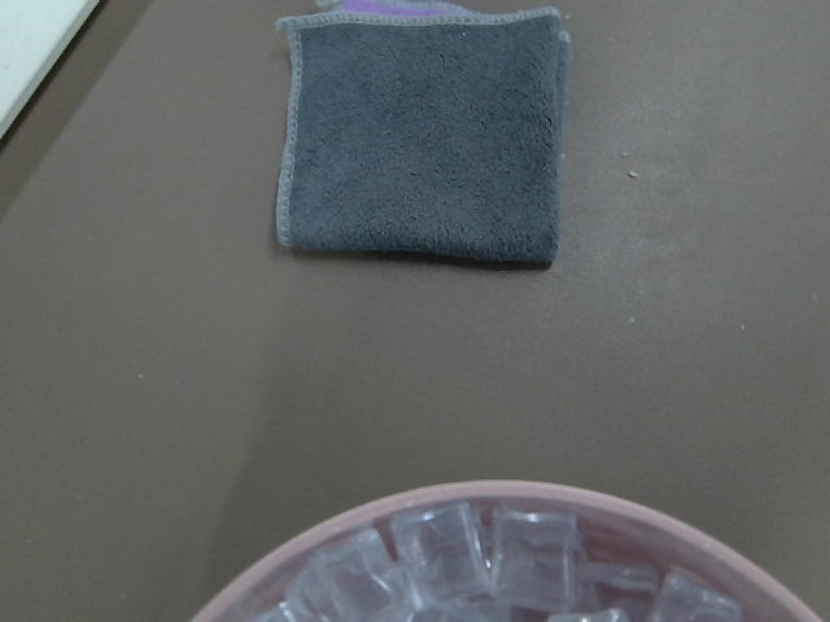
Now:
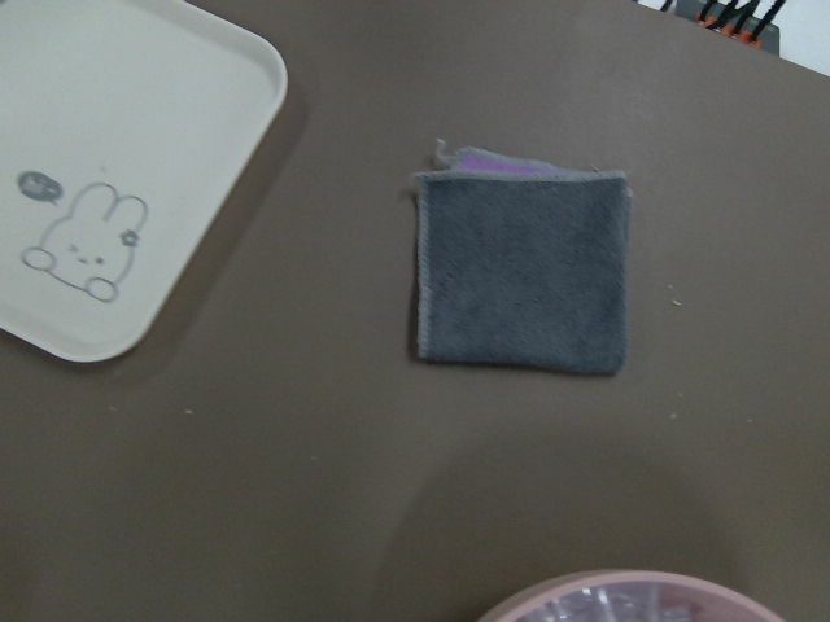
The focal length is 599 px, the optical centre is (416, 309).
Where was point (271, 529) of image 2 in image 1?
[76, 467]
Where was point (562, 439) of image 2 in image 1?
[473, 350]
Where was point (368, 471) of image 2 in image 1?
[209, 392]
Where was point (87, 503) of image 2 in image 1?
out of view
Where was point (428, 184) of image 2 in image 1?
[299, 33]
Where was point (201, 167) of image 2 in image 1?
[31, 33]
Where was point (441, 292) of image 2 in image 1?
[310, 160]
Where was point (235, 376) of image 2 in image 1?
[47, 274]
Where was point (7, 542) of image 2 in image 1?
out of view
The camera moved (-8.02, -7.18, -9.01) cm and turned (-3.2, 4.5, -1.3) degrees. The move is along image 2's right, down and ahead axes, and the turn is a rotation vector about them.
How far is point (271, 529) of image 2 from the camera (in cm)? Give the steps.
Match in image 1: (76, 467)
Lens distortion: small
Without the rotation = (76, 467) rotated by (3.2, -4.5, 1.3) degrees = (12, 430)
Disparity in x = 12 - 271 = -259 px
Pixels from centre = 12 - 416 = -404 px
Depth = (focal length × move right - pixels from centre × move ahead) / disparity = (599 × (-8.02) - (-404) × (-9.01)) / (-259) = (-4803.98 - 3640.04) / (-259) = -8444.02 / (-259) = 32.6 cm
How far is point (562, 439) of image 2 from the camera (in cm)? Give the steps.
Match in image 1: (473, 350)
Lens distortion: small
Without the rotation = (473, 350) rotated by (3.2, -4.5, 1.3) degrees = (425, 317)
Disparity in x = 425 - 562 = -137 px
Pixels from centre = 425 - 416 = 9 px
Depth = (focal length × move right - pixels from centre × move ahead) / disparity = (599 × (-8.02) - 9 × (-9.01)) / (-137) = (-4803.98 - (-81.09)) / (-137) = -4722.89 / (-137) = 34.5 cm
